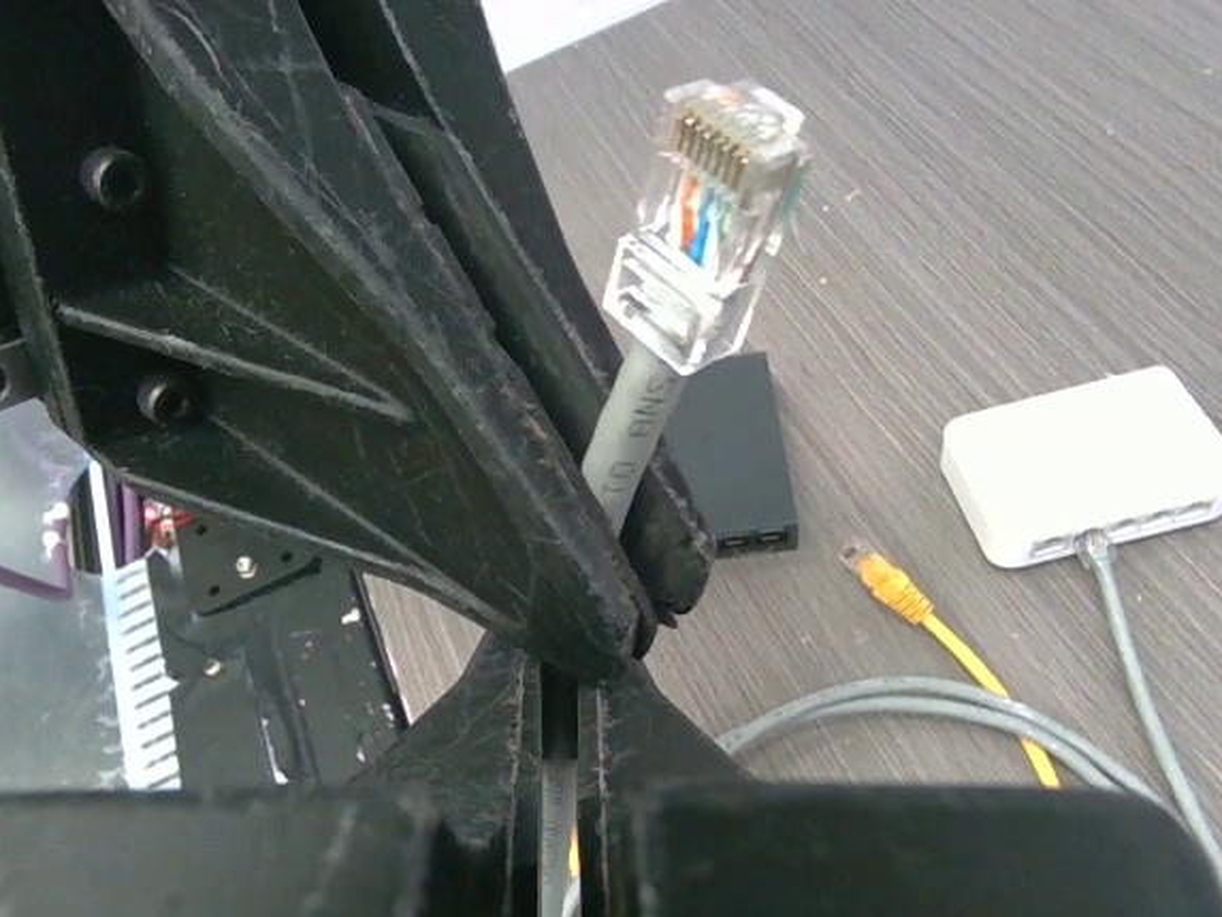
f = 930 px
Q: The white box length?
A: approx. 10.9 cm
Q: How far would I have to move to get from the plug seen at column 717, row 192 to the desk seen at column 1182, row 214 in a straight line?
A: approx. 51.4 cm
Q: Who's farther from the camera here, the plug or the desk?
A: the desk
